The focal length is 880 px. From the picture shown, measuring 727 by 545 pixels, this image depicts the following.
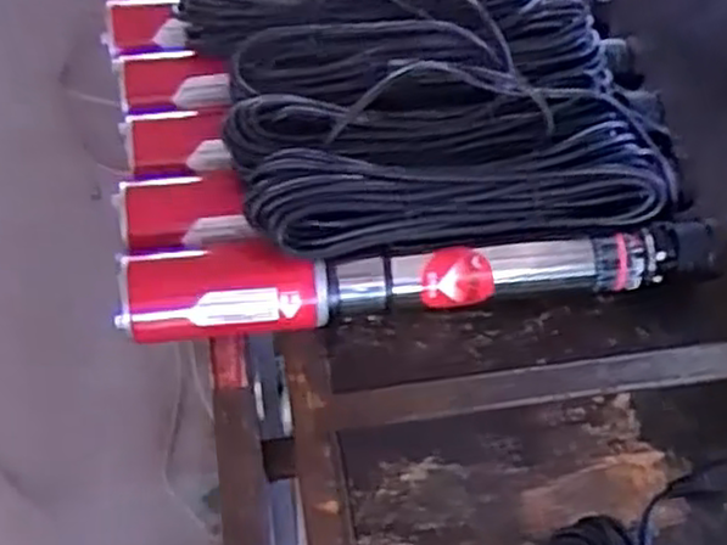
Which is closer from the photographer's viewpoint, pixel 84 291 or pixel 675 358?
pixel 675 358

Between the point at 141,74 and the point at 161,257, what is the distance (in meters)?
0.23

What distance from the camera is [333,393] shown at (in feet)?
2.44

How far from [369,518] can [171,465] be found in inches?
37.67

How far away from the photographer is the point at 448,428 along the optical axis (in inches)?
29.02

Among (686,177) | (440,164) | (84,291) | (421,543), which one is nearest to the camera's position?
(421,543)

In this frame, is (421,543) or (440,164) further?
(440,164)

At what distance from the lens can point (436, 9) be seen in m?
0.84

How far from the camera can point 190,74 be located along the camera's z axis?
0.83 meters

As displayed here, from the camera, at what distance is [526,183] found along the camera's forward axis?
742mm

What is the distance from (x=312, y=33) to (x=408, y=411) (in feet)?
1.14

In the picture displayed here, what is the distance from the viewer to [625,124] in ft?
2.56

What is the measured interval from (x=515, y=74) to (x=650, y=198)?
0.545ft

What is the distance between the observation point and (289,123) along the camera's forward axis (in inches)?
29.37

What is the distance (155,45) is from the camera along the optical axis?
0.84m

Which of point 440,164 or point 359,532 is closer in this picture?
point 359,532

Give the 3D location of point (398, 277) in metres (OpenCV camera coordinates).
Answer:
(0.030, 0.005, 0.750)

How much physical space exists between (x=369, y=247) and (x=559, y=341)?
196 mm

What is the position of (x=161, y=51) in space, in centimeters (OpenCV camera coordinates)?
(-19.5, -21.3, 84.3)

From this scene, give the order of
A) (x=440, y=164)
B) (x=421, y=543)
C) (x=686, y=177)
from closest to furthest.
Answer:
(x=421, y=543)
(x=440, y=164)
(x=686, y=177)

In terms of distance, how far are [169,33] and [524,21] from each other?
1.129 feet

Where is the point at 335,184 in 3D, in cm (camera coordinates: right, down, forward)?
(-2.3, -7.1, 70.8)

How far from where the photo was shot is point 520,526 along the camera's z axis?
2.271ft
